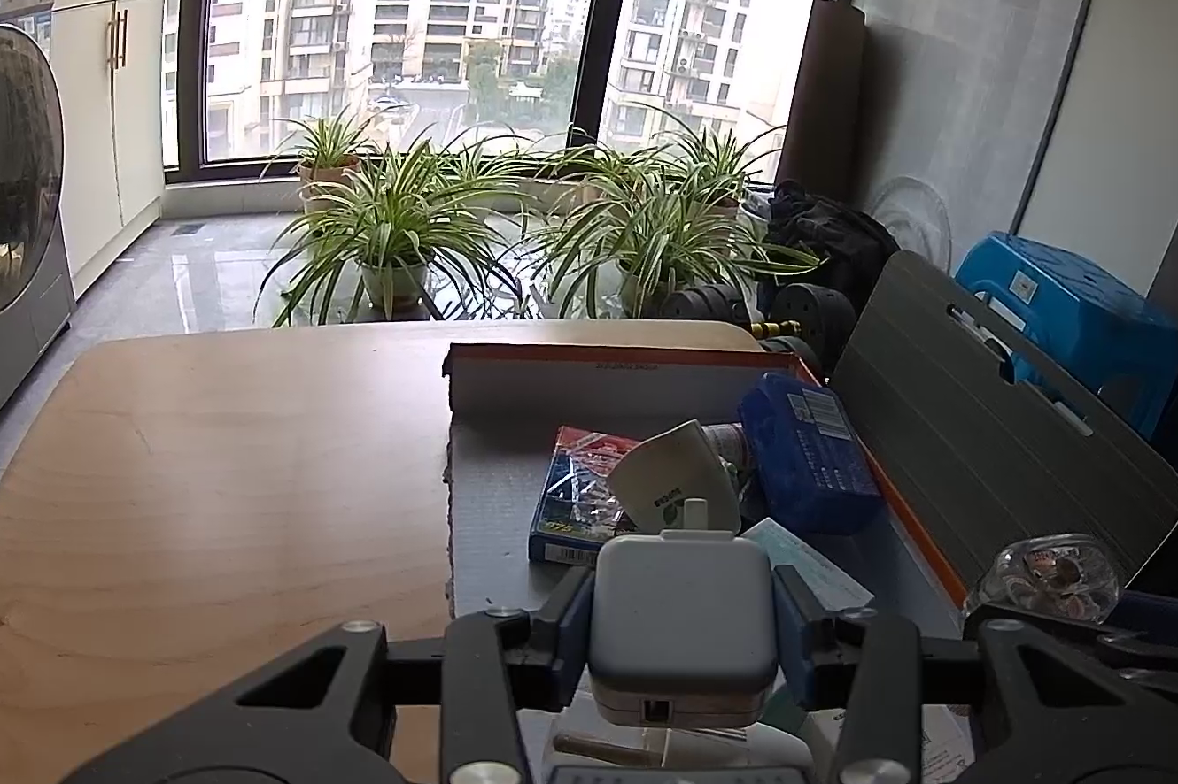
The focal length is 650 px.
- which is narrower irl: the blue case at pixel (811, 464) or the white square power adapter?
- the white square power adapter
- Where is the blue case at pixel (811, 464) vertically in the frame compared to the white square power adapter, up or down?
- up
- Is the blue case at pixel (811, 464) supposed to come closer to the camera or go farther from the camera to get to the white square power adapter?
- closer
